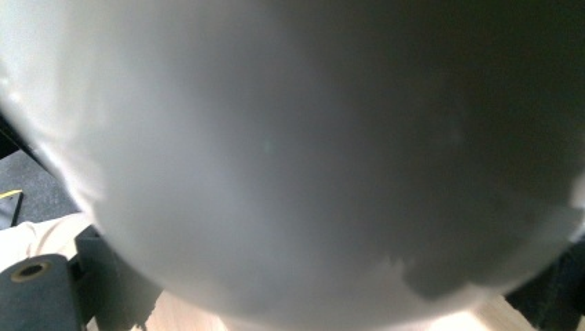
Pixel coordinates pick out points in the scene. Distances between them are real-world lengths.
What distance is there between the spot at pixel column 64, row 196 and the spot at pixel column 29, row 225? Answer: 125 centimetres.
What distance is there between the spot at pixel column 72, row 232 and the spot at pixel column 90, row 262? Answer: 30 centimetres.
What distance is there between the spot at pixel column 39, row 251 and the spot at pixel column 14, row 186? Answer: 154 centimetres.
